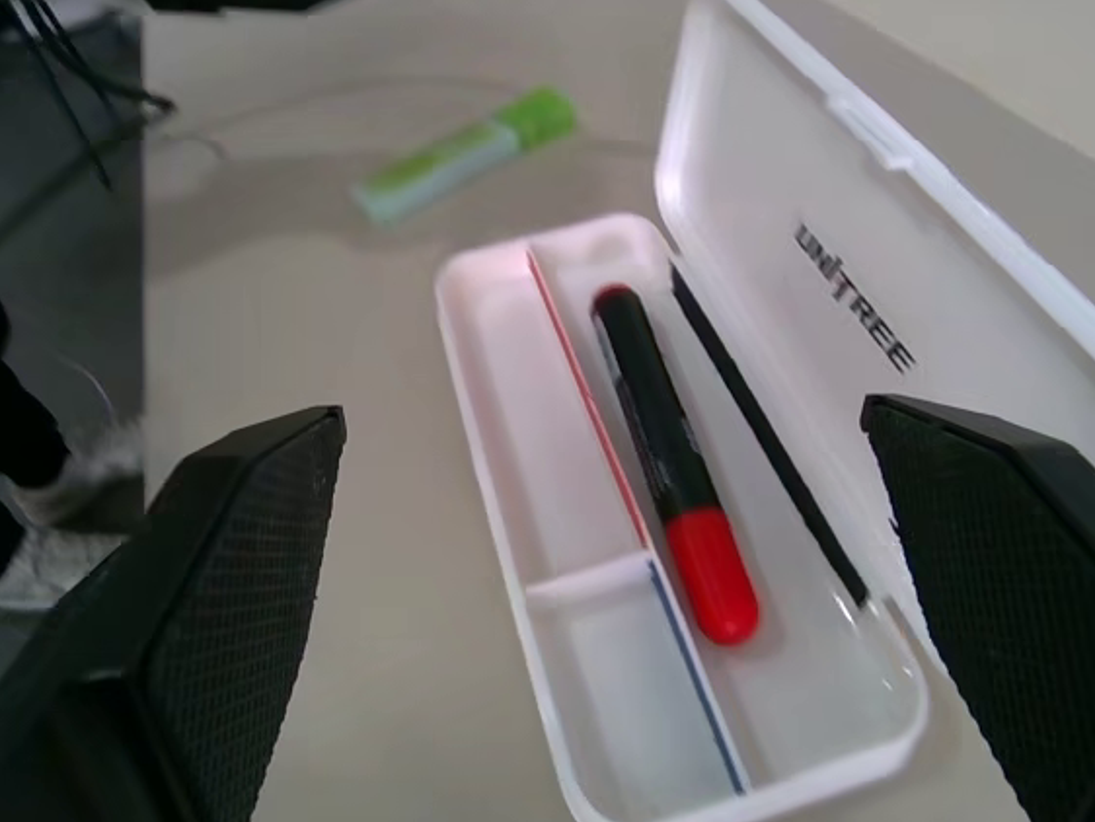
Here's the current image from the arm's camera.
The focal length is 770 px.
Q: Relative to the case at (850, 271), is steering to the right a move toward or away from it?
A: toward
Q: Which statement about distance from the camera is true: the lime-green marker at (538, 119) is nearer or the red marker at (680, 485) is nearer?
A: the red marker is nearer
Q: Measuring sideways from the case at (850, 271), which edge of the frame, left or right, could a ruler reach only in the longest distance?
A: left
